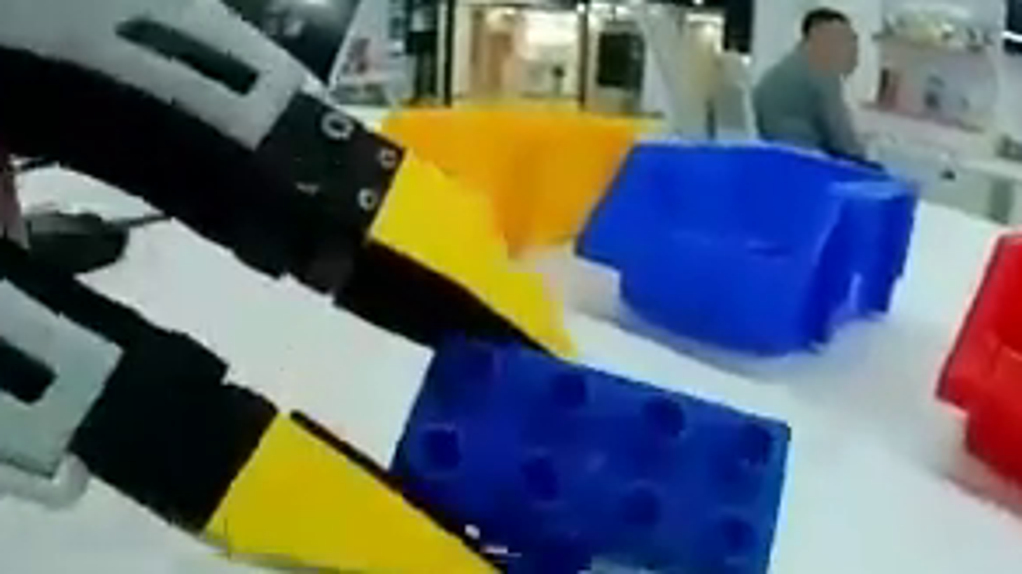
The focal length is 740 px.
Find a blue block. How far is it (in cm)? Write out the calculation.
Location: (596, 470)
Edge pixels: (411, 420), (774, 524)
Size in the image = sqrt((774 - 411)**2 + (524 - 420)**2) = 378 px
Real size ~ 6.0 cm
Depth = focal length * real size / size in the image = 740 * 6.0 / 378 = 11.7 cm
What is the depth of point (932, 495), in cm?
20.2
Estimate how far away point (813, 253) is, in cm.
26.8
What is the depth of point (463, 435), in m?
0.12
